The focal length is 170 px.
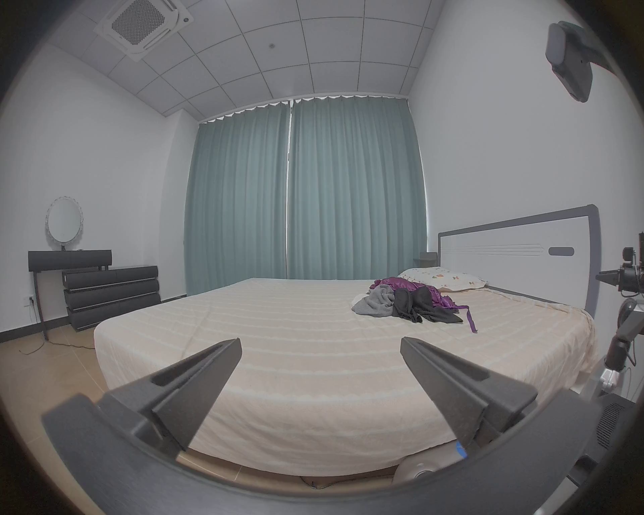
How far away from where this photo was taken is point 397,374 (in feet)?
1.07

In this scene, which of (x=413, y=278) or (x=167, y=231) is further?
(x=167, y=231)

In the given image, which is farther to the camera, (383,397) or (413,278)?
(413,278)

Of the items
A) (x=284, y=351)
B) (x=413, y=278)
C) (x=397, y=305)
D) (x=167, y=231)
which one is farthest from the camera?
(x=167, y=231)

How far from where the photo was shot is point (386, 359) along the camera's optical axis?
388 millimetres

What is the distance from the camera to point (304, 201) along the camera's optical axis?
2001mm

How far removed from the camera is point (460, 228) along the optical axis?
1257 mm

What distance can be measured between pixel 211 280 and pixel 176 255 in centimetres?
65.5

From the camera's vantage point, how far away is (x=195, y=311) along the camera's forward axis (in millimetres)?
675

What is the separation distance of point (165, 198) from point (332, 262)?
2396 millimetres

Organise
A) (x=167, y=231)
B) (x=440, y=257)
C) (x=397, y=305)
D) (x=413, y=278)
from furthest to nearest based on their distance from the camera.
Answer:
1. (x=167, y=231)
2. (x=440, y=257)
3. (x=413, y=278)
4. (x=397, y=305)

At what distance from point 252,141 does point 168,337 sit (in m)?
2.50

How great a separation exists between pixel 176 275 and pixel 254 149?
2.07m

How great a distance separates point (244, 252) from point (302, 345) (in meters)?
1.87

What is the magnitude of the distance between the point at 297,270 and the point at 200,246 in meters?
1.45

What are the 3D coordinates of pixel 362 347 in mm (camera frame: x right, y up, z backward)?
(116, -256, -456)

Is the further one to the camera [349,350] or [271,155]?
[271,155]

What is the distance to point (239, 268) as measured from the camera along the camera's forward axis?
209.1cm

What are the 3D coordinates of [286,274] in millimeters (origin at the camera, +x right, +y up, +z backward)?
(-410, -194, -2047)

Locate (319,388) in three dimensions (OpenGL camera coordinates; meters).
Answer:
(-0.003, -0.267, -0.305)

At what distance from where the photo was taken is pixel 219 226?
210.3 cm

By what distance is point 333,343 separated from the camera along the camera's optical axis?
0.48m

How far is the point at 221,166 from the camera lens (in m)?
2.09
